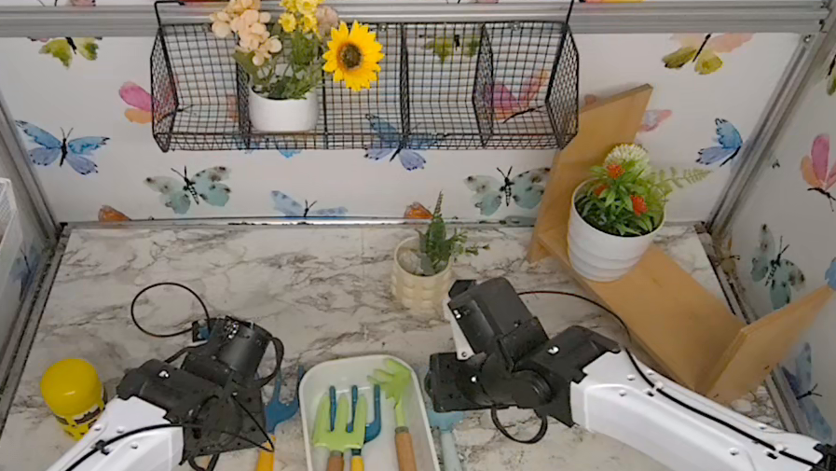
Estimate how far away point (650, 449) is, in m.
0.554
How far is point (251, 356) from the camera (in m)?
0.681
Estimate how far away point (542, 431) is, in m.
0.708
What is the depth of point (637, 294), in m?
1.052
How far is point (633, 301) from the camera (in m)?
1.043
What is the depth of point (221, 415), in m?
0.619
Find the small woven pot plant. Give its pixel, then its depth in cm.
(421, 265), 104.4 cm
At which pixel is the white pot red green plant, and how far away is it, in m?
(616, 210), 0.945 m
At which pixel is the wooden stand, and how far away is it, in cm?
(670, 308), 103.7 cm
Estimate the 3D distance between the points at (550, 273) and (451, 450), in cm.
38.6
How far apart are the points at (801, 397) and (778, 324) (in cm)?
30.1
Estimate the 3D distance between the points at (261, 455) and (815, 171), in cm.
89.3
